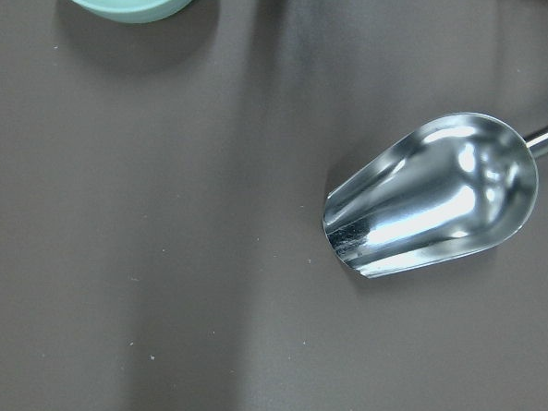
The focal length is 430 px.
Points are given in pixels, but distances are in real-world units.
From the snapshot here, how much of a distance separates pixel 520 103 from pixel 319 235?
19.2 cm

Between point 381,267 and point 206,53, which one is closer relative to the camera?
point 381,267

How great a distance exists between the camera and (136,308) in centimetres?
33.4

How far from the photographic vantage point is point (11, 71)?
1.138 feet

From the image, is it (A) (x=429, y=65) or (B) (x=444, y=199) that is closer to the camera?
(B) (x=444, y=199)

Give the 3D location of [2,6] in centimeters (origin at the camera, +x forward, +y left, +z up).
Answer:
(35.1, 22.7, 16.6)

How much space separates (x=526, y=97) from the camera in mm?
342

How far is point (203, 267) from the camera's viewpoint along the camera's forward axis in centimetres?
33.6

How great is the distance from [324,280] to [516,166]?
0.526 feet

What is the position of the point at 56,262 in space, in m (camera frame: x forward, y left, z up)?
(0.337, 0.173, -0.046)

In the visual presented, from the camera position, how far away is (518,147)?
304mm

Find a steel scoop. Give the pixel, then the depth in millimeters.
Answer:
(433, 196), 314 millimeters

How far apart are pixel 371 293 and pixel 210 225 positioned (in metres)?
0.14

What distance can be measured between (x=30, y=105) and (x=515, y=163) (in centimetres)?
37.5

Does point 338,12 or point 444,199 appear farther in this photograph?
point 338,12

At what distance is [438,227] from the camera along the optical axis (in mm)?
314

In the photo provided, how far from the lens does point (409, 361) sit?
33.0cm

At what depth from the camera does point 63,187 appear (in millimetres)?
341
